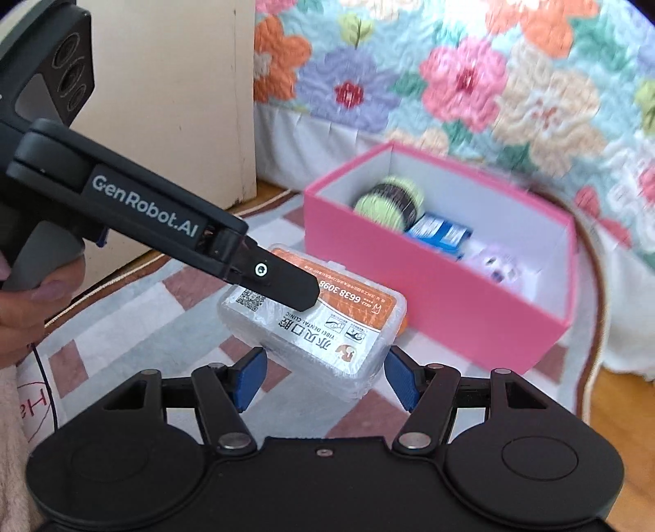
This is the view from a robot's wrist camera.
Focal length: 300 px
lens-to-pixel (106, 294) distance ... 31.9 cm.
measured depth of pixel (391, 36) ... 34.6 cm.
pixel (439, 71) or pixel (167, 355) in front ... Pixel (167, 355).
pixel (307, 314) or pixel (256, 228) farther away ... Pixel (256, 228).
